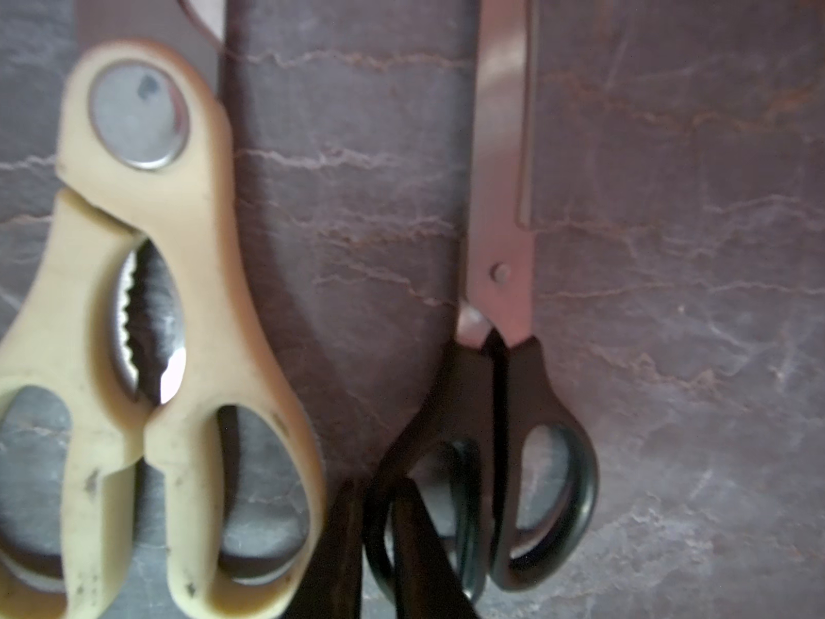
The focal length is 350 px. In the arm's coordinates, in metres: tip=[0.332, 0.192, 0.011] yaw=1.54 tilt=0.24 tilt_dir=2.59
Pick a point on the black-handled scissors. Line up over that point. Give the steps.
Black-handled scissors: pixel (500, 279)
Where the gripper would land: (375, 503)
Error right in the image ≈ 0.029 m
Error up in the image ≈ 0.058 m
Image right, in the arm's axes = (cos(yaw), sin(yaw)) = (cos(1.54), sin(1.54)) = (0.031, 1.000)
Image up, in the arm's axes = (-sin(yaw), cos(yaw)) = (-1.000, 0.031)
Move = error right × image right + error up × image up = 0.029 × (0.031, 1.000) + 0.058 × (-1.000, 0.031) = (-0.057, 0.031) m
Goal = tip + move = (0.332, 0.192) + (-0.057, 0.031) = (0.275, 0.223) m
Length of the move = √((-0.057)² + 0.031²) = 0.065 m
Lined up to begin with (within 0.02 m)? 0.065 ≥ 0.02, so no
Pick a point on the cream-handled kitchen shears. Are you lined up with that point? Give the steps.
Cream-handled kitchen shears: pixel (205, 267)
Where the gripper would land: (375, 503)
Error right in the image ≈ -0.034 m
Error up in the image ≈ 0.063 m
Image right, in the arm's axes = (cos(yaw), sin(yaw)) = (cos(1.54), sin(1.54)) = (0.031, 1.000)
Image up, in the arm's axes = (-sin(yaw), cos(yaw)) = (-1.000, 0.031)
Move = error right × image right + error up × image up = -0.034 × (0.031, 1.000) + 0.063 × (-1.000, 0.031) = (-0.064, -0.032) m
Goal = tip + move = (0.332, 0.192) + (-0.064, -0.032) = (0.268, 0.160) m
Length of the move = √((-0.064)² + (-0.032)²) = 0.072 m
Lined up (within 0.02 m)? 0.072 ≥ 0.02, so no
